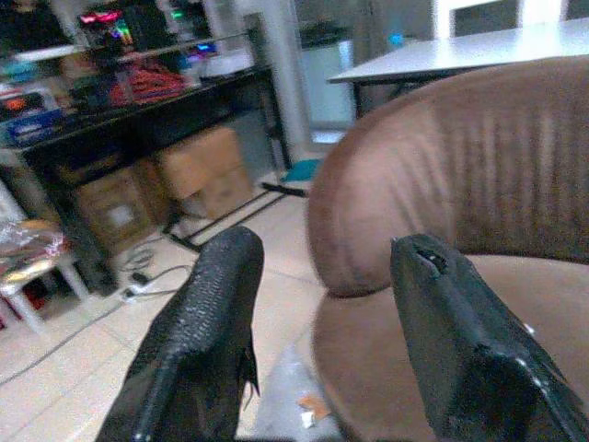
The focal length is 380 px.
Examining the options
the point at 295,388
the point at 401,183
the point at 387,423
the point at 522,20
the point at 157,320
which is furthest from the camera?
the point at 522,20

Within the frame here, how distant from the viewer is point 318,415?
587 mm

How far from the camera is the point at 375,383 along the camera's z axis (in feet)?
1.92

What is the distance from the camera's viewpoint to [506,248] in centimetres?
79.6

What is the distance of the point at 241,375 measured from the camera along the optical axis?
69 mm

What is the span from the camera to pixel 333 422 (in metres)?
0.59

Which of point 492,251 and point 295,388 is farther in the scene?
point 492,251

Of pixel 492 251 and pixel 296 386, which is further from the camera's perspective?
pixel 492 251

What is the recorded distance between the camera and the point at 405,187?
77.8 centimetres

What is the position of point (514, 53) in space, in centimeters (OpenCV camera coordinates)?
(55.0, -41.9, 94.3)

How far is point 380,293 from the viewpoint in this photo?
30.40 inches

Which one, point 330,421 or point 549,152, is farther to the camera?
point 549,152

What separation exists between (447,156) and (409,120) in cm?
11.0

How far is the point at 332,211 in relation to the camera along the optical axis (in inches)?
28.61

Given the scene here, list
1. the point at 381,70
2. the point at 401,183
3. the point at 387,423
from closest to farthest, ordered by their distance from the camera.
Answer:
1. the point at 387,423
2. the point at 401,183
3. the point at 381,70

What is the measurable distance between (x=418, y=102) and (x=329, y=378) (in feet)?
1.96

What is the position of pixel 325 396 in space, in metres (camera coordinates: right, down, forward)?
(0.047, 0.305, 0.641)

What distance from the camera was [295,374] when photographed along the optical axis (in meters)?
0.67

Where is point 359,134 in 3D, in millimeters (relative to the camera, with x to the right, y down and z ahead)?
(131, -179, 795)

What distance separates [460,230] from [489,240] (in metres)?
0.06

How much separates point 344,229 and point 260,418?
1.219ft

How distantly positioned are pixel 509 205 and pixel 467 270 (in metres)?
0.80

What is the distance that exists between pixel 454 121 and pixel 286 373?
0.61 meters
